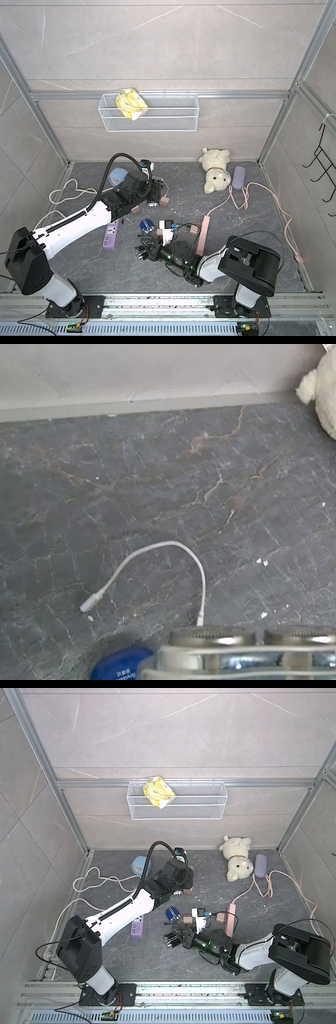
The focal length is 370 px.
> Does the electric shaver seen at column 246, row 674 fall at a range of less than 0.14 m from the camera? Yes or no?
Yes
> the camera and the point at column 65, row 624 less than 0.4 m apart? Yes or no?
Yes
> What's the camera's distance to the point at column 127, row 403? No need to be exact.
About 0.47 m
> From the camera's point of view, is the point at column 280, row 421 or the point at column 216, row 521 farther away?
The point at column 280, row 421
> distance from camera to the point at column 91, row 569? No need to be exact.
About 0.36 m
